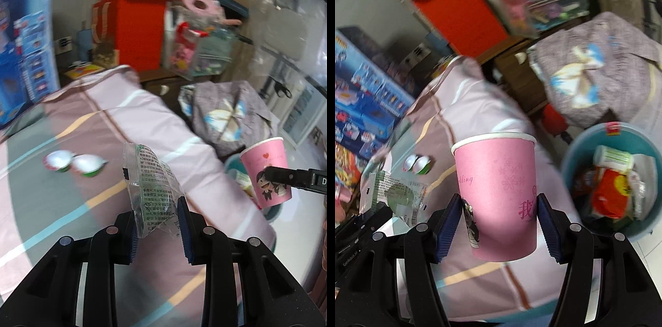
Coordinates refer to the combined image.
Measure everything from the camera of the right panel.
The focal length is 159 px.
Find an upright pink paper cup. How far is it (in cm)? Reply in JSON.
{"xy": [499, 192], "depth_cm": 9.4}
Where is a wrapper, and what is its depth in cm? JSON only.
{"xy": [395, 192], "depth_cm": 19.0}
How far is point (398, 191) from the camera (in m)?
0.193
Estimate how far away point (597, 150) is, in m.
0.303
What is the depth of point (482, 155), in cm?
9.6
